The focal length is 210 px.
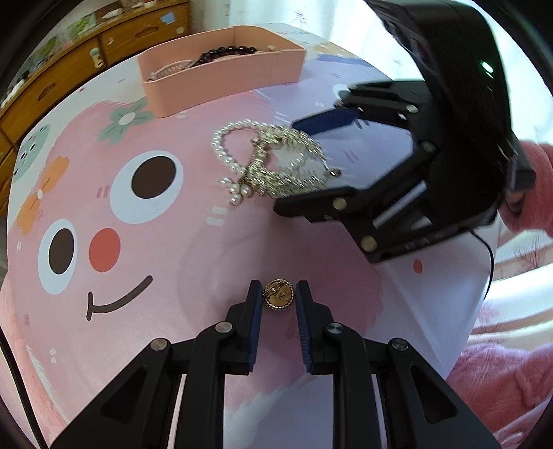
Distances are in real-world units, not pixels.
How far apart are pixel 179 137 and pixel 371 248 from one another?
0.575 feet

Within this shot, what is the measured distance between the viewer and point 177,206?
142mm

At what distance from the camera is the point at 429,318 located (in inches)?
5.49

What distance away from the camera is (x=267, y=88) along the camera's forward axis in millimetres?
203

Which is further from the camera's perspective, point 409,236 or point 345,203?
point 345,203

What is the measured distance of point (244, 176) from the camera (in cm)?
14.9

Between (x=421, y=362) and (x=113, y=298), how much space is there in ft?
0.578

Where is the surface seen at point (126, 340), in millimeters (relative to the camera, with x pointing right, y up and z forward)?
(-101, -72, 105)

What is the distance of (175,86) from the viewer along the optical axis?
0.145m

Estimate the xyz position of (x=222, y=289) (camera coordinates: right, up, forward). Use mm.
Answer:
(-33, -35, 128)

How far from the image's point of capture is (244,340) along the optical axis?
7.5 cm

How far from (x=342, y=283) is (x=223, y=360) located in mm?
100

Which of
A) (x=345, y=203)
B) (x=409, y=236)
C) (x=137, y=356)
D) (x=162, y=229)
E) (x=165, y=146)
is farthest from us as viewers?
(x=165, y=146)

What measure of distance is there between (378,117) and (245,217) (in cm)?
12.4

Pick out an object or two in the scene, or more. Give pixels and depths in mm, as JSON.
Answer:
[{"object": "small round gold brooch", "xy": [279, 294], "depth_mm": 128}, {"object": "comb", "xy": [288, 165], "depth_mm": 162}]

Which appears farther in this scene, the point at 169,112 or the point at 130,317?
the point at 169,112

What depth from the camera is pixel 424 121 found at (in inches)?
3.41

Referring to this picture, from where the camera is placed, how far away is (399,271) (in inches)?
5.88
